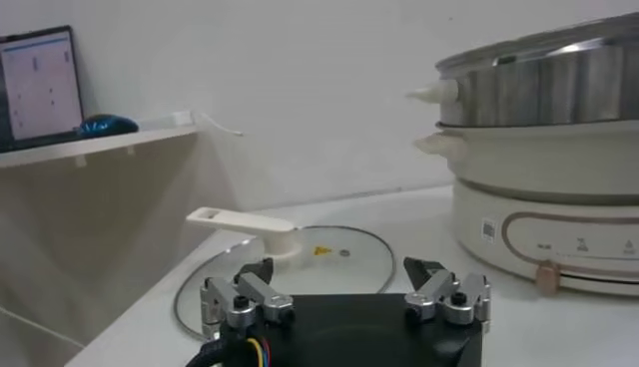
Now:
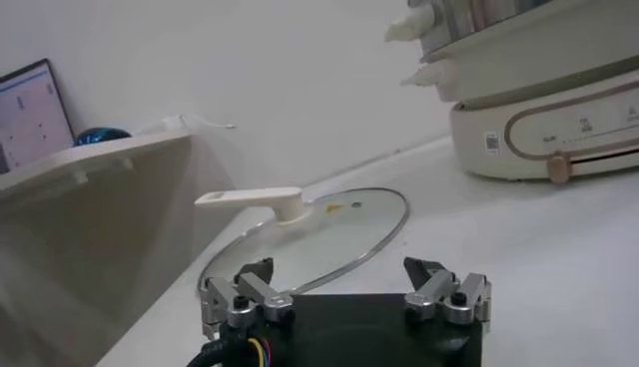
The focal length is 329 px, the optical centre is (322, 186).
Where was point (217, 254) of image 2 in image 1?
[200, 267]
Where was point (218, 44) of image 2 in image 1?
[242, 49]
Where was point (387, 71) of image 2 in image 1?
[404, 111]
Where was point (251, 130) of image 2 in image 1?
[258, 139]
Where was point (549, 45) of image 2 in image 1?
[562, 161]
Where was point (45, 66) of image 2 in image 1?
[66, 33]
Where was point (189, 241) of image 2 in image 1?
[176, 234]
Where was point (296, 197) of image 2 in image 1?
[286, 233]
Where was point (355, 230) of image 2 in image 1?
[339, 282]
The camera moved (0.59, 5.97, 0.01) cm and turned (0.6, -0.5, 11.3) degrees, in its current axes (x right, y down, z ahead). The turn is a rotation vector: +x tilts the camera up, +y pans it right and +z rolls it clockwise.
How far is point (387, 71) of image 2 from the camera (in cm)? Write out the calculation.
Same point in image 1: (404, 111)
Lens distortion: small
With the camera's turn undone = (404, 111) rotated by (-0.6, 0.5, -11.3) degrees = (391, 100)
Shift in y = 100 - 71 = 29 px
Pixels from centre = 100 - 186 = -86 px
Depth = (focal length · move down - pixels from centre · move ahead) / shift = (329 · 5.97 - (-86) · 0.01) / 29 = (1964.13 - (-0.86)) / 29 = 1964.99 / 29 = 67.8 cm
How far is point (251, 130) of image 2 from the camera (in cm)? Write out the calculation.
Same point in image 1: (258, 139)
Lens distortion: small
With the camera's turn undone = (258, 139) rotated by (-0.6, 0.5, -11.3) degrees = (253, 156)
Shift in y = 156 - 130 = 26 px
Pixels from centre = 156 - 186 = -30 px
Depth = (focal length · move down - pixels from centre · move ahead) / shift = (329 · 5.97 - (-30) · 0.01) / 26 = (1964.13 - (-0.3)) / 26 = 1964.43 / 26 = 75.6 cm
